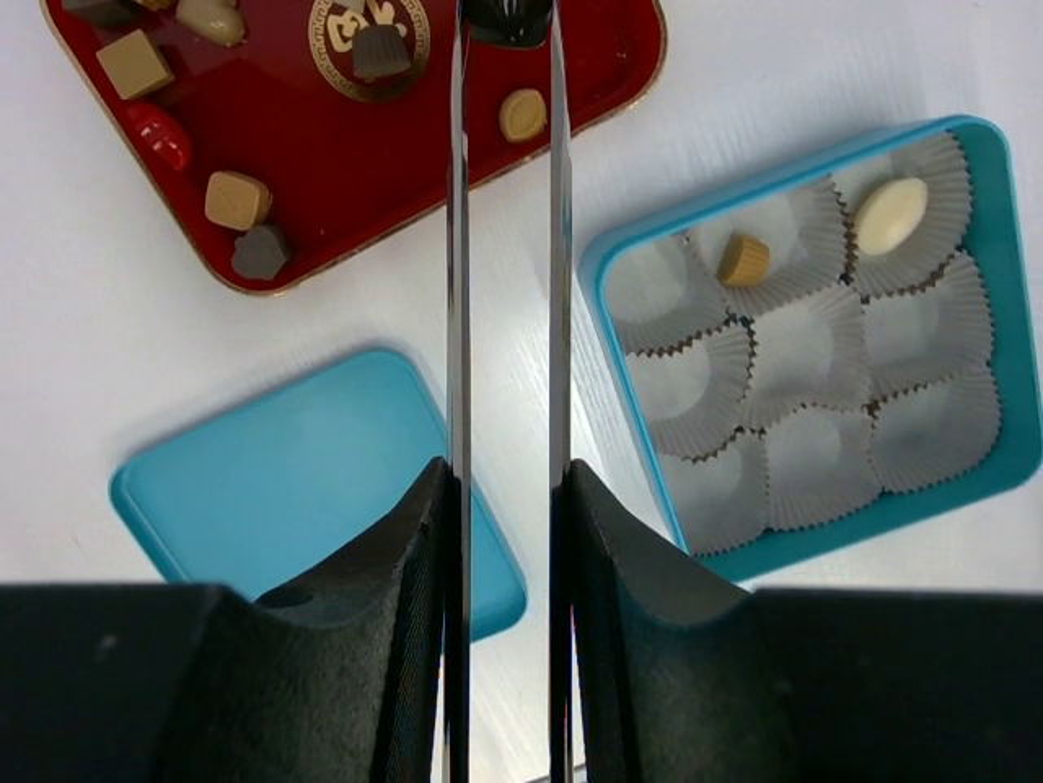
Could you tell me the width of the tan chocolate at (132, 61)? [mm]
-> 24 millimetres
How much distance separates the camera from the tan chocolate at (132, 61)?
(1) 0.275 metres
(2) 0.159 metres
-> 1
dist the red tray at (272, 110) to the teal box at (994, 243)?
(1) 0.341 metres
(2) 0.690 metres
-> 1
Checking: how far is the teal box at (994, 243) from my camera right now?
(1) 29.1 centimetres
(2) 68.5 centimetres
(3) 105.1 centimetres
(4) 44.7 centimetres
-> 1
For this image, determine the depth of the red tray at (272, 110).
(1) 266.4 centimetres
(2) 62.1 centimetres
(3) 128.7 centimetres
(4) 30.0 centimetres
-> 4
